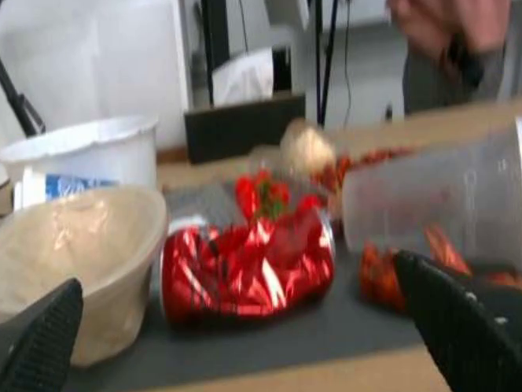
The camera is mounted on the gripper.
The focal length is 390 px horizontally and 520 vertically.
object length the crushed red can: 0.132m
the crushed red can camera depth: 0.296m
